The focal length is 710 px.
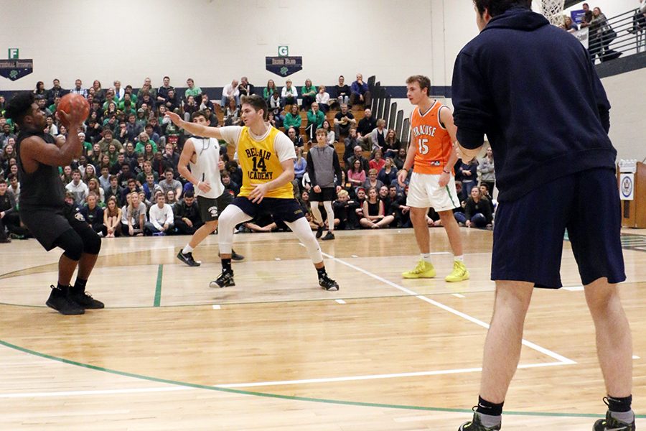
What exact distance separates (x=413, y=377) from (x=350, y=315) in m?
1.94

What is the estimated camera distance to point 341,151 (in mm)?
22062

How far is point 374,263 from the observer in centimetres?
959

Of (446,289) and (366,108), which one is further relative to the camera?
(366,108)

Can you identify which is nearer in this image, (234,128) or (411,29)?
(234,128)

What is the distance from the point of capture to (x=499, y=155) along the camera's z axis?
9.38 ft

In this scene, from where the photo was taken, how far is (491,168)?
686 inches

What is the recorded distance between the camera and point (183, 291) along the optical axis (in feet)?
24.3

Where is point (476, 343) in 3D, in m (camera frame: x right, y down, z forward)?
(1.04, 0.86, 4.79)

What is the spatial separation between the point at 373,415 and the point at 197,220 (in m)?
13.1

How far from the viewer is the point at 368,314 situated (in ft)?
19.4

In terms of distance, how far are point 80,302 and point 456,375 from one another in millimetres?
3868

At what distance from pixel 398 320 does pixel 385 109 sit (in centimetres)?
1796

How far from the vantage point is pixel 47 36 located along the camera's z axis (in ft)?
76.6

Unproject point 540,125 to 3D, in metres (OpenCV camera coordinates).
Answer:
(0.83, -0.34, 2.69)

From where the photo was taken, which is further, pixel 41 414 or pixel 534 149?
pixel 41 414

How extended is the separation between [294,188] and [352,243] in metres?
4.38

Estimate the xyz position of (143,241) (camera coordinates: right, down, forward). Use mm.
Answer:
(-3635, 515, 14281)

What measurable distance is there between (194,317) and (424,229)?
293 centimetres

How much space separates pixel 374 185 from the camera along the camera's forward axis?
55.8 feet

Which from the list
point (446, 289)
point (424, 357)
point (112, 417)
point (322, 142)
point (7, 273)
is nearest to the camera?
point (112, 417)

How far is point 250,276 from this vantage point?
27.7 feet

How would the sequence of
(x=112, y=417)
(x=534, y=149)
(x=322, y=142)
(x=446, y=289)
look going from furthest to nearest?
(x=322, y=142), (x=446, y=289), (x=112, y=417), (x=534, y=149)
